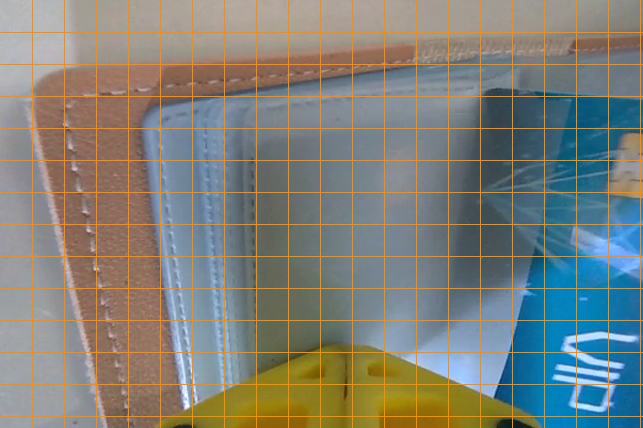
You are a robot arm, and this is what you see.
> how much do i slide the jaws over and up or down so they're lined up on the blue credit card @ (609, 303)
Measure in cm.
5.1 right, 1.2 up
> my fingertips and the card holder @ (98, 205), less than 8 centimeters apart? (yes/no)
Yes.
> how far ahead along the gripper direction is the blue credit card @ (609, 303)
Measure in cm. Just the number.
0.6
